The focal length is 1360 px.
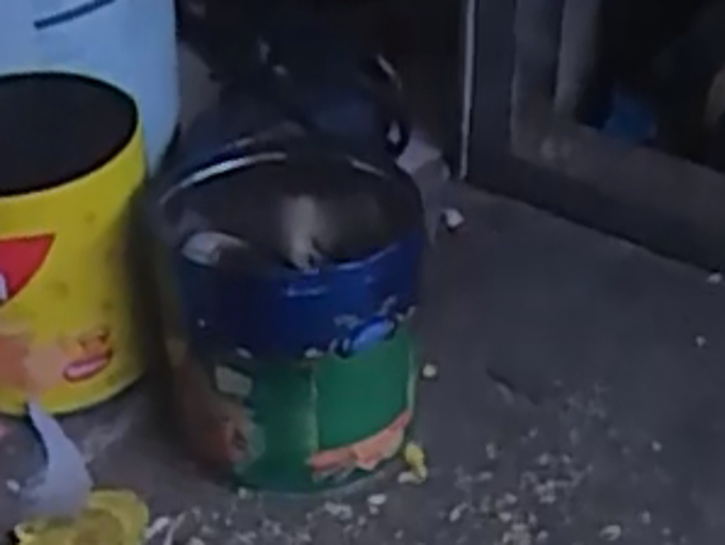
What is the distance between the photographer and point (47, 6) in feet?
2.56

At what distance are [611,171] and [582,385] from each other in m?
0.19

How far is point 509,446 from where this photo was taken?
0.80m

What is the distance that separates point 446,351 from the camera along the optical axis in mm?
864

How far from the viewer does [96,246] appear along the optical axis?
0.74 meters

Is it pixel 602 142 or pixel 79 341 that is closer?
pixel 79 341

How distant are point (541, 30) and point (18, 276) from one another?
441mm

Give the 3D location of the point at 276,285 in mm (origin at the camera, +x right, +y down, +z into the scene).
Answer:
(-44, 7, 695)

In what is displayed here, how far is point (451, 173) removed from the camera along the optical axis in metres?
1.03

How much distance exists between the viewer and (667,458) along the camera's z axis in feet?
2.59

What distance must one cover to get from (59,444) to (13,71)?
228mm

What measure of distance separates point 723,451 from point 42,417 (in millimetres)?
392

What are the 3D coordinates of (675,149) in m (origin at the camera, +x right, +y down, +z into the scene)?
(0.217, -0.085, 0.970)

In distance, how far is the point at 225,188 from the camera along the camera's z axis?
32.62 inches

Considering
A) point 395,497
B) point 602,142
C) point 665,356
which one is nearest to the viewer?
point 395,497

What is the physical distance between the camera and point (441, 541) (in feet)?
2.43

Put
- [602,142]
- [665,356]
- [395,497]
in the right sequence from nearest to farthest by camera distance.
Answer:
[395,497] → [665,356] → [602,142]

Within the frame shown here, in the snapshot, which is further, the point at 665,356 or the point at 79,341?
the point at 665,356

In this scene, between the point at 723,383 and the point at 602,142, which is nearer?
the point at 723,383

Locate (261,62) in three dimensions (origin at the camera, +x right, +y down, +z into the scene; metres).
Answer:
(-0.072, -0.149, 0.977)

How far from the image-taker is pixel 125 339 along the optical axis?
0.81m

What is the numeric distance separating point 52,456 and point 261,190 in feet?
0.66

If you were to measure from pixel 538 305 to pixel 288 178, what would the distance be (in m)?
0.19
